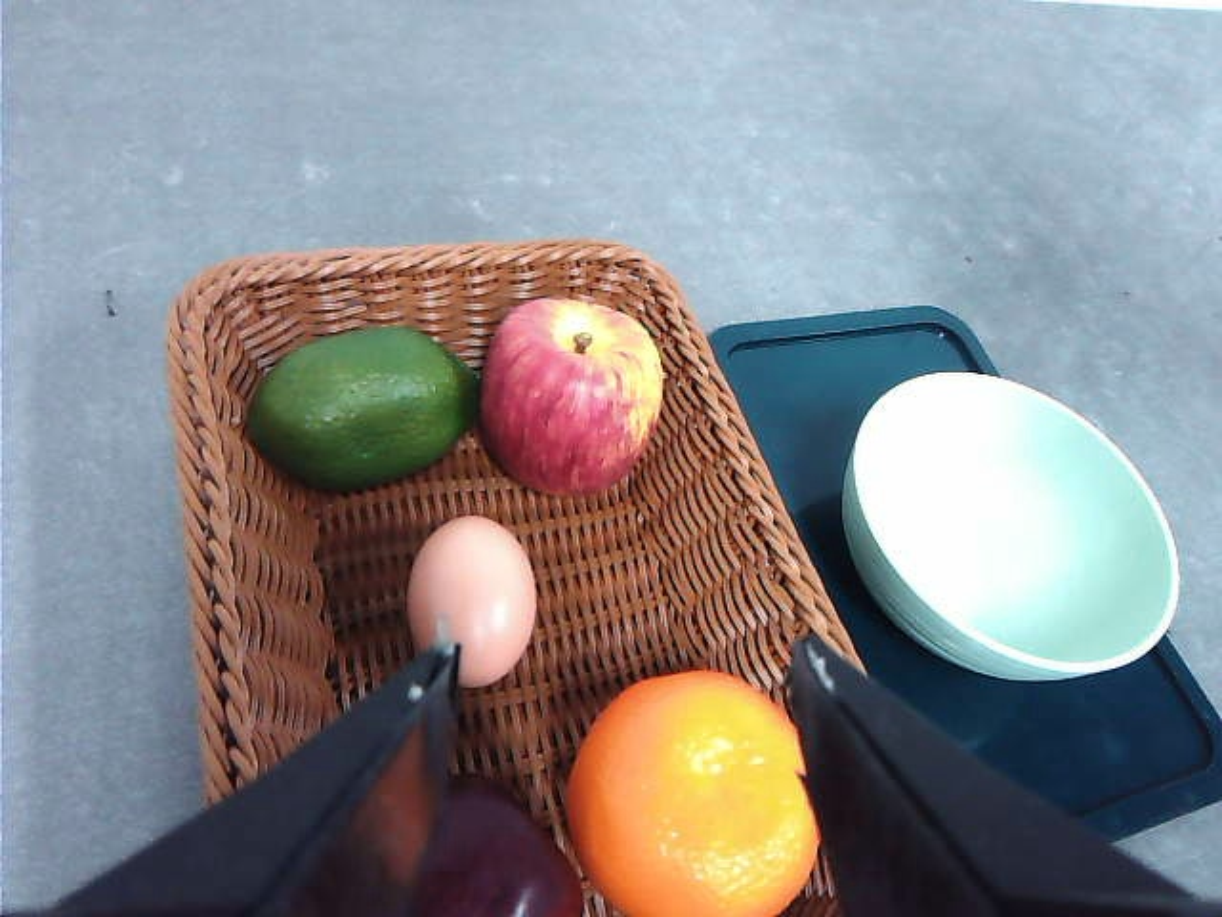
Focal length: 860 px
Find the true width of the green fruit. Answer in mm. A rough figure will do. 56
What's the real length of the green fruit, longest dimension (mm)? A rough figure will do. 82
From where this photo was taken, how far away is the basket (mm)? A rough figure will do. 350
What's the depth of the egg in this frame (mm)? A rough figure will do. 290
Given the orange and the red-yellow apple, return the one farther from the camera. red-yellow apple
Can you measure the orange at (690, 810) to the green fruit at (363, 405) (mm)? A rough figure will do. 175
